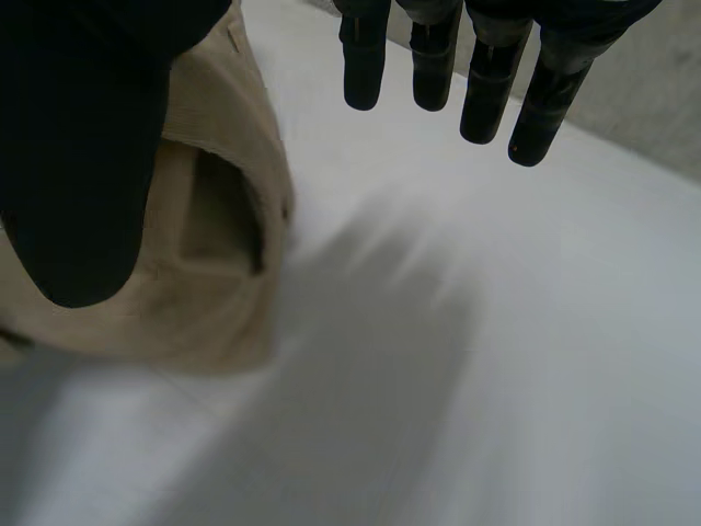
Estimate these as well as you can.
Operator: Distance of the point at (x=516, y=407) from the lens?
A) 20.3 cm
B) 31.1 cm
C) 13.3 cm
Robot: B
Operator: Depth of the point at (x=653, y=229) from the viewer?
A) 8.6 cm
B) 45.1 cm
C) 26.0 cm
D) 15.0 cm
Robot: B
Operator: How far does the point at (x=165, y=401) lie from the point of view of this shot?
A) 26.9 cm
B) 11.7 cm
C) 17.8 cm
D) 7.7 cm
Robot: A
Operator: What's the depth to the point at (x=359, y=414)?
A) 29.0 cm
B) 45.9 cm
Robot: A
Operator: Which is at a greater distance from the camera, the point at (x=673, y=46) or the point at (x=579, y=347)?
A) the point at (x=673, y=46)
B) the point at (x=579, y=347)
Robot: A
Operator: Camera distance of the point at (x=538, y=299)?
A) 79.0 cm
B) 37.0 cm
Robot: B
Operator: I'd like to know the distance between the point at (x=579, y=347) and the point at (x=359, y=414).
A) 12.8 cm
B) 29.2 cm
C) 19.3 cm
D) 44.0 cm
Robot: C
